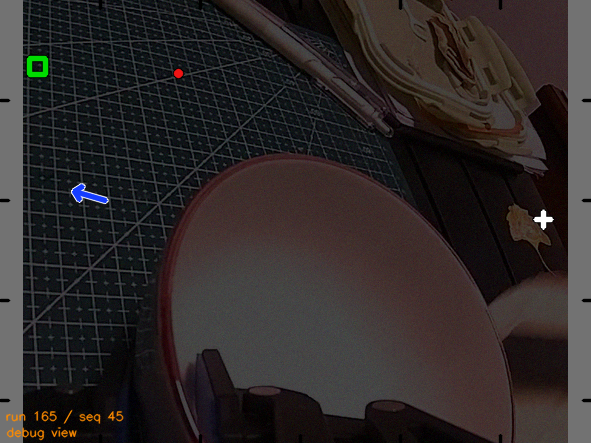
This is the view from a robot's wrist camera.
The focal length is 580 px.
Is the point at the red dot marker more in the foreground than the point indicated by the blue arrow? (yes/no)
no
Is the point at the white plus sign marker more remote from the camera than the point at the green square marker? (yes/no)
yes
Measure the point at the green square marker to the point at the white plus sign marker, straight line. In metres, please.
0.384
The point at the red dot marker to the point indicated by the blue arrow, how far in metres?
0.094
